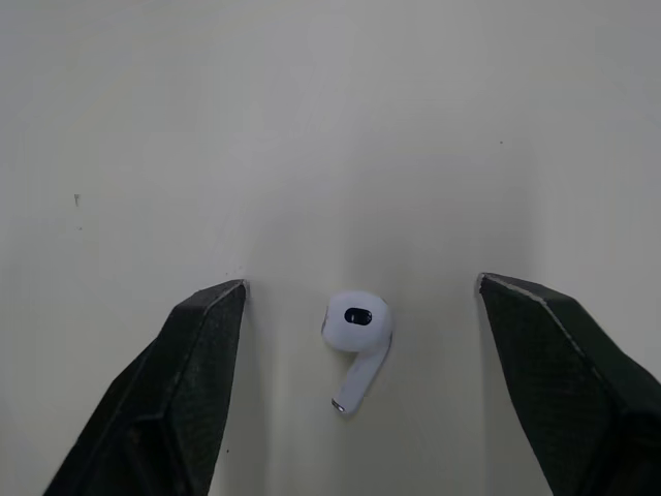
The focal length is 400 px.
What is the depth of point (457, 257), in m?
0.124
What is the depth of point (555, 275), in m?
0.123
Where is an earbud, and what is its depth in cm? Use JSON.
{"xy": [358, 319], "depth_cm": 11.7}
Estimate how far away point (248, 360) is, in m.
0.122
